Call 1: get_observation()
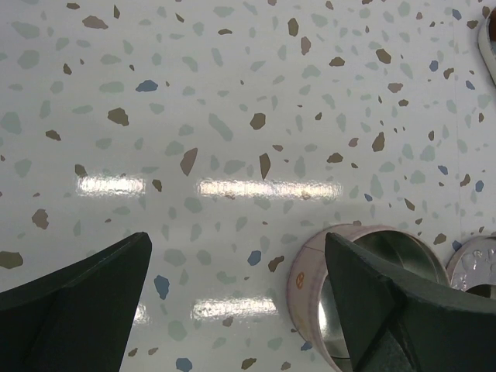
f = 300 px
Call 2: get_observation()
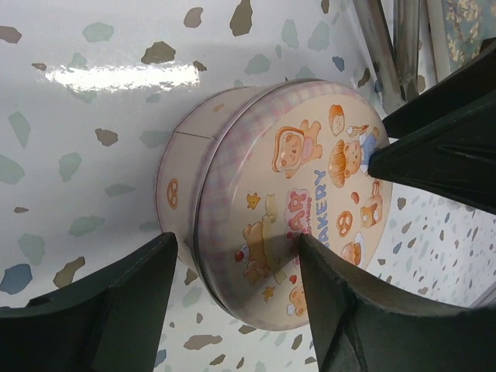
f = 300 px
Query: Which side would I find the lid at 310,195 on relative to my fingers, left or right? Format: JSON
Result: {"result": "right"}
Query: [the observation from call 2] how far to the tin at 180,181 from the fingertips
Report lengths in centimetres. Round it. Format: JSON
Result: {"result_cm": 4}
